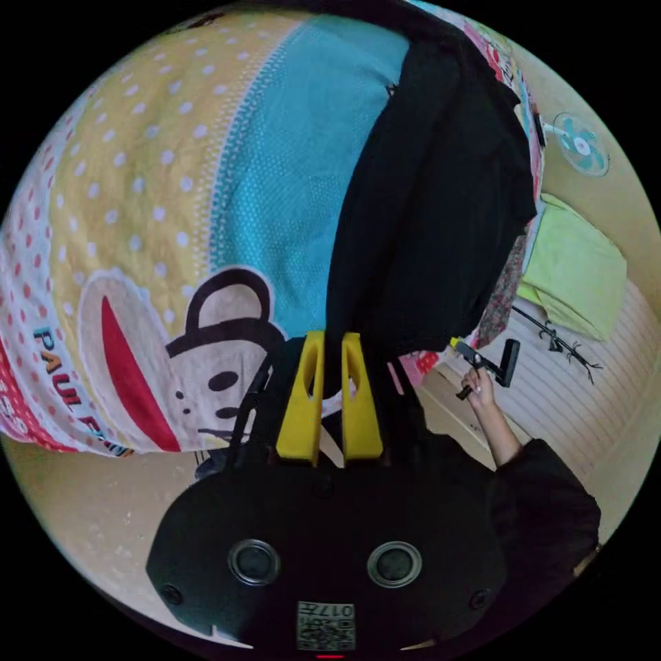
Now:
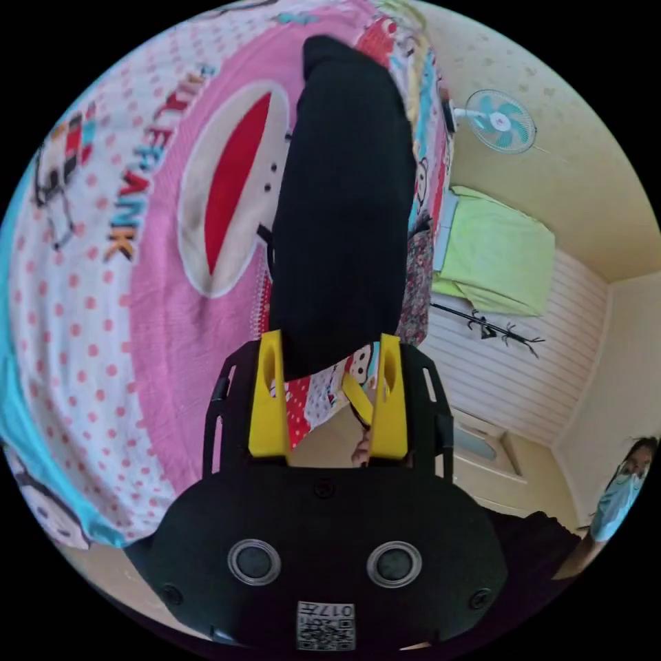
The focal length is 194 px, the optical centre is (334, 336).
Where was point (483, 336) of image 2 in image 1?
[551, 348]
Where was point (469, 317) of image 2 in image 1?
[542, 326]
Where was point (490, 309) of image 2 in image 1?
[562, 323]
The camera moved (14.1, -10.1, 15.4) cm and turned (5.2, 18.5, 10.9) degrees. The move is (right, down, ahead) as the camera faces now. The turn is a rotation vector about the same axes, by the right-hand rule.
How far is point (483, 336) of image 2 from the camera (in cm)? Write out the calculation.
Match in image 1: (551, 348)
Lens distortion: too large to triangulate
Depth ≈ 165.1 cm
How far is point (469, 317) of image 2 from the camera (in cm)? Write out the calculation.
Match in image 1: (542, 326)
Lens distortion: too large to triangulate
Depth ≈ 170.5 cm
